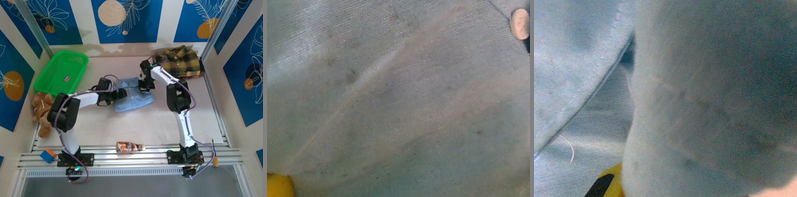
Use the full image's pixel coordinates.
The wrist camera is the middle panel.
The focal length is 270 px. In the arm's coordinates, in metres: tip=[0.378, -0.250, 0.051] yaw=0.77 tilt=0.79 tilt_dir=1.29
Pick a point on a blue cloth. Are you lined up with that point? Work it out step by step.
Blue cloth: at (399, 93)
Spot straight below the gripper: (417, 183)
Gap right in the image ≈ -0.003 m
Gap up in the image ≈ 0.032 m
Image right, in the arm's axes = (cos(yaw), sin(yaw)) = (cos(0.77), sin(0.77)) = (0.718, 0.696)
Image up, in the arm's axes = (-sin(yaw), cos(yaw)) = (-0.696, 0.718)
Move = gap right * image right + gap up * image up = -0.003 * (0.718, 0.696) + 0.032 * (-0.696, 0.718) = (-0.024, 0.021) m
Target = tip + move = (0.378, -0.250) + (-0.024, 0.021) = (0.354, -0.229) m
Length of the move = sqrt((-0.024)^2 + 0.021^2) = 0.032 m
Lined up (within 0.02 m)? 0.032 >= 0.02, so no
